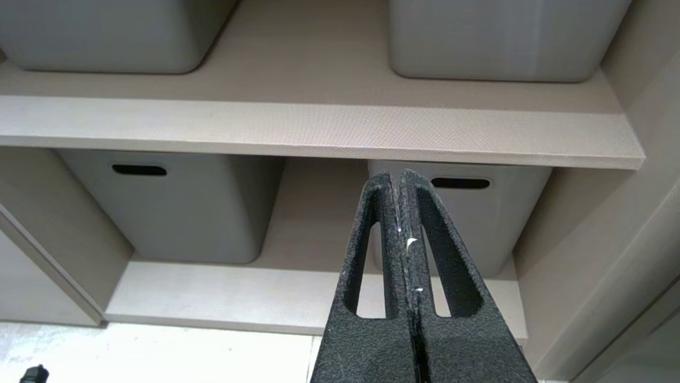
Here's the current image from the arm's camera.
<question>Point 437,83 and point 209,55: distance (cm)? Round it.</question>
<answer>28 cm</answer>
<question>please estimate depth for point 664,145
(in cm) Round it.</question>
<answer>37 cm</answer>
<question>Depth estimate for point 209,55, please. (in cm) Round it.</question>
<answer>54 cm</answer>
<question>Which one is more distant from the lens: point 206,326 or point 315,84?</question>
<answer>Point 206,326</answer>
<question>Give me the depth of point 289,200. (in cm) Round it.</question>
<answer>90 cm</answer>
<question>What distance separates point 206,326 from point 664,145 (cm)? Round it.</question>
<answer>71 cm</answer>
<question>What distance is there between point 289,200 and point 349,126 (cm)? Round it.</question>
<answer>49 cm</answer>
<question>How far from the camera would you say point 349,126 is (cm)? Round it.</question>
<answer>44 cm</answer>
